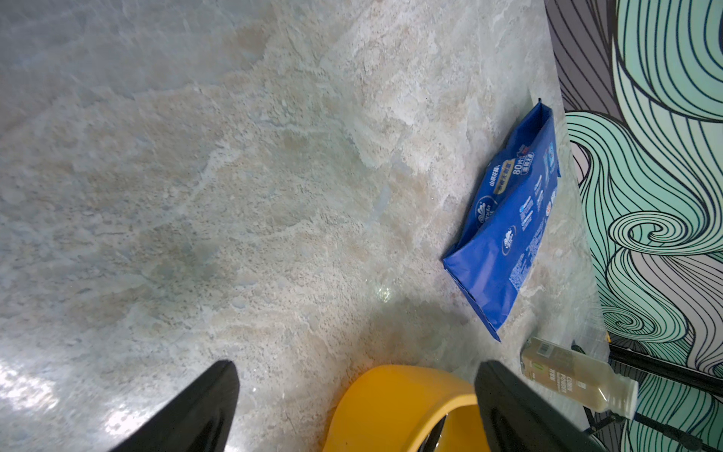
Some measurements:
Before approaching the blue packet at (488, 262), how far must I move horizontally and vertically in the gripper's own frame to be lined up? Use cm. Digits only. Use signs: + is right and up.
(12.0, -4.1)
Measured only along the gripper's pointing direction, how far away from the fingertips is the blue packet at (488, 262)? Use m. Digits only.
0.132
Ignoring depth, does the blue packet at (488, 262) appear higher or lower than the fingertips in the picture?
higher
